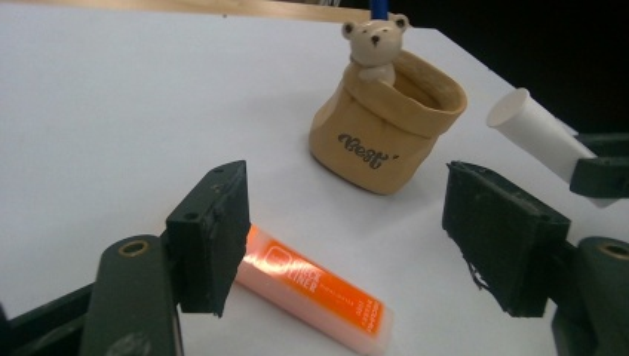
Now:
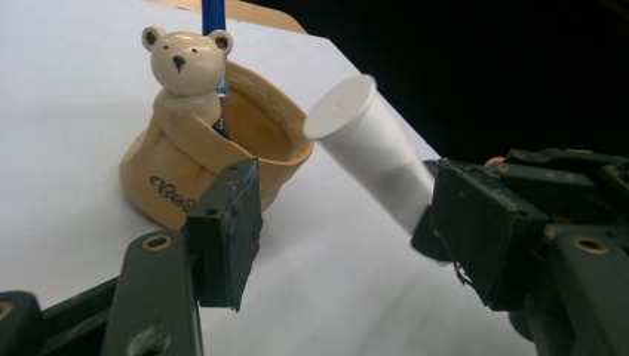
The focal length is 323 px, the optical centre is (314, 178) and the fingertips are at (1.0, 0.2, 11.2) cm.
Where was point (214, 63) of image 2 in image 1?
[396, 38]
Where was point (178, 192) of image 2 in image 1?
[362, 144]
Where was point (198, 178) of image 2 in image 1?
[381, 130]
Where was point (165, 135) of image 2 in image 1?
[355, 99]
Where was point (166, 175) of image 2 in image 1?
[353, 132]
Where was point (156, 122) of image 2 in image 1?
[347, 91]
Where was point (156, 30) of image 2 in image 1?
[352, 23]
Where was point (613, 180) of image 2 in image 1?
out of view
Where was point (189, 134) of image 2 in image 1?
[375, 95]
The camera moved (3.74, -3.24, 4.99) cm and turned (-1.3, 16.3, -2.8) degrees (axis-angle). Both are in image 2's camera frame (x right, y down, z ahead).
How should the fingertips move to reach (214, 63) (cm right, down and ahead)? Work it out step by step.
Match in image 1: (396, 38)
Lens distortion: small
Corrected for the turn = (396, 38) rotated by (1.3, -16.3, 2.8) degrees = (309, 36)
Shift in x = 309 - 214 = 95 px
Pixels from centre = 309 - 314 = -5 px
Depth = (focal length * move right - pixels from centre * move ahead) / shift = (323 * 3.74 - (-5) * 4.99) / 95 = (1208.02 - (-24.95)) / 95 = 1232.97 / 95 = 13.0 cm
Right of the camera = (x - centre x) * depth / focal length = (214 - 314) * 13.0 / 323 = -4.0 cm
Down from the camera = (y - centre y) * depth / focal length = (63 - 178) * 13.0 / 323 = -4.6 cm
From the fingertips = (right, down, depth) - fingertips = (-4.0, -4.6, 13.0) - (1.0, 0.2, 11.2) = (-5.0, -4.8, 1.8) cm
Between the fingers? no
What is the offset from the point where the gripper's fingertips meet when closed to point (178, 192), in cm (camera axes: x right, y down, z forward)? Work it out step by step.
Match in image 1: (362, 144)
Lens distortion: small
Corrected for the turn = (362, 144) rotated by (1.3, -16.3, 2.8) degrees = (271, 137)
Shift in x = 271 - 178 = 93 px
Pixels from centre = 271 - 314 = -43 px
Depth = (focal length * move right - pixels from centre * move ahead) / shift = (323 * 3.74 - (-43) * 4.99) / 93 = (1208.02 - (-214.57)) / 93 = 1422.59 / 93 = 15.3 cm
Right of the camera = (x - centre x) * depth / focal length = (178 - 314) * 15.3 / 323 = -6.4 cm
Down from the camera = (y - centre y) * depth / focal length = (192 - 178) * 15.3 / 323 = 0.7 cm
From the fingertips = (right, down, depth) - fingertips = (-6.4, 0.7, 15.3) - (1.0, 0.2, 11.2) = (-7.4, 0.5, 4.1) cm
Between the fingers? no
